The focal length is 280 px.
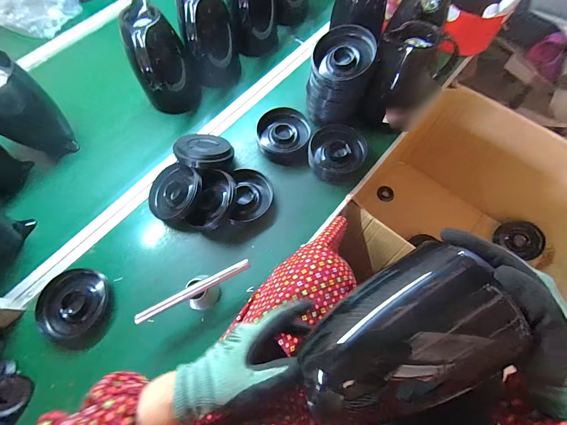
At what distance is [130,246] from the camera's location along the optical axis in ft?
1.86

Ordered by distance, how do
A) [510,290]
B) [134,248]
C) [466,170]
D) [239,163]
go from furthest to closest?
[466,170], [239,163], [134,248], [510,290]

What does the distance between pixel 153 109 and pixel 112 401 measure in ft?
2.11

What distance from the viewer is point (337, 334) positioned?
28.5 cm

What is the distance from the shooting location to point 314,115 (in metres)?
0.68

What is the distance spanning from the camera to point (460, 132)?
100.1cm

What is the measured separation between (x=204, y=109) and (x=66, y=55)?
1.420ft

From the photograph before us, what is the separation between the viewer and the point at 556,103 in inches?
43.21

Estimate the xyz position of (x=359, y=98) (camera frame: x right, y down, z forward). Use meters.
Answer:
(0.166, -0.250, 0.614)

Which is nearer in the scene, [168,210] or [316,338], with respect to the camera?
[316,338]

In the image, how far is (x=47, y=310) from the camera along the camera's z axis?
0.51 meters

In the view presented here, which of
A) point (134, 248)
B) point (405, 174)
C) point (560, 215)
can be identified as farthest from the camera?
point (405, 174)

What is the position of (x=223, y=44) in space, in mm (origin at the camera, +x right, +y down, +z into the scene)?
(-145, -403, 670)

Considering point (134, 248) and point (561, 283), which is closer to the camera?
point (134, 248)

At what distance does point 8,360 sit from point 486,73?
2.21 metres

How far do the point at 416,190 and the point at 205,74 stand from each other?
95.4 centimetres

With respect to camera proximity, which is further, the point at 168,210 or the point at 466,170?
the point at 466,170

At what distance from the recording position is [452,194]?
1108 millimetres

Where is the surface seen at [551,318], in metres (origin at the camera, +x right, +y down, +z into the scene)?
(0.216, 0.085, 0.225)

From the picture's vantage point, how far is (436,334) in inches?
10.77

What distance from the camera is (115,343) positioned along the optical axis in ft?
1.65

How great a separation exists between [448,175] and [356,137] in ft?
2.26

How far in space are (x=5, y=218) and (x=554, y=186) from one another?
4.564 feet
